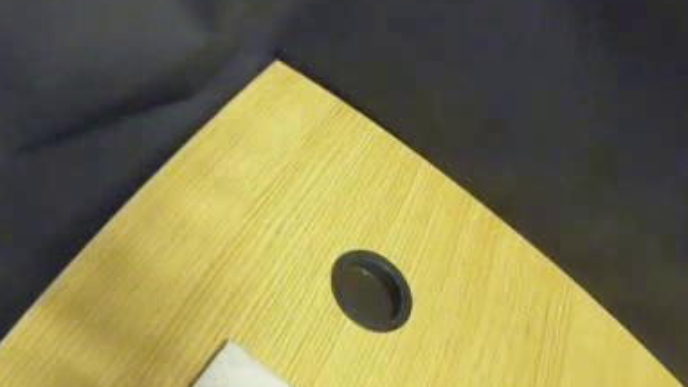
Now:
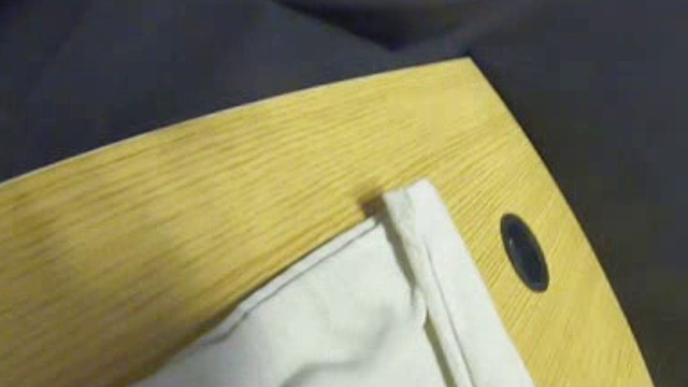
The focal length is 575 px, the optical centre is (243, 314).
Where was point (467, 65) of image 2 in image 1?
[279, 70]
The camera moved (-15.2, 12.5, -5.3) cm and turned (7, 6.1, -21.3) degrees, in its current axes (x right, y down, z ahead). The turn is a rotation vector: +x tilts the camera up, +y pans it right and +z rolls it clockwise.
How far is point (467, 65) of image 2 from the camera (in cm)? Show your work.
Same point in image 1: (279, 70)
Lens distortion: too large to triangulate
Depth by eye ≈ 45.4 cm
